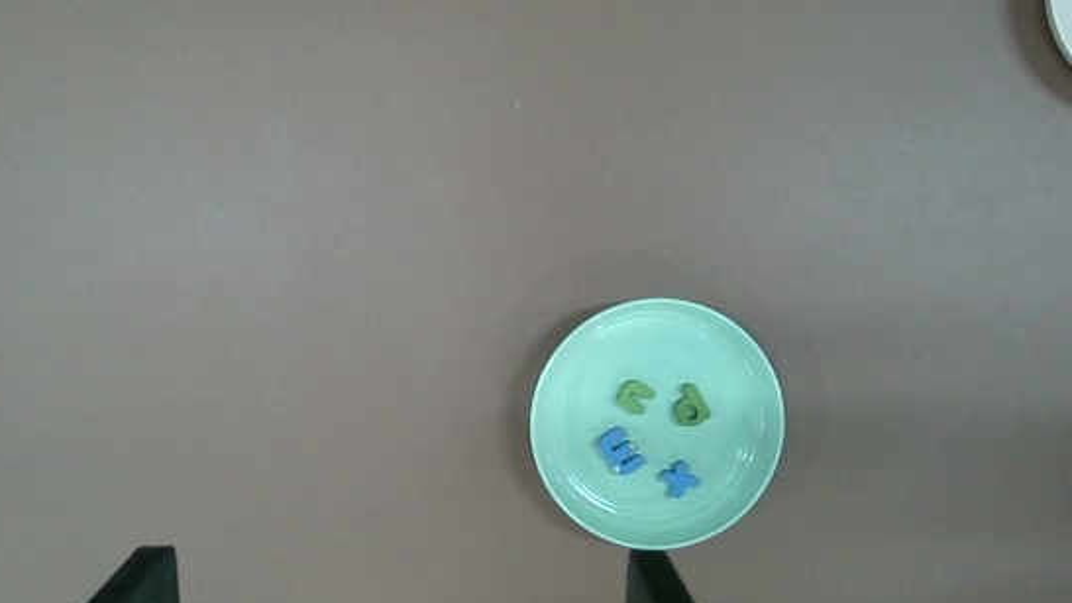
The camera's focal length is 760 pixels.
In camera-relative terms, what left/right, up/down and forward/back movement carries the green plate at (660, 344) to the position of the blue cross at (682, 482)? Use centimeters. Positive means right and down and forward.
(+1.8, +11.1, +0.0)
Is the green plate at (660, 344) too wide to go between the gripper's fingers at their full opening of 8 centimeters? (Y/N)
Y.
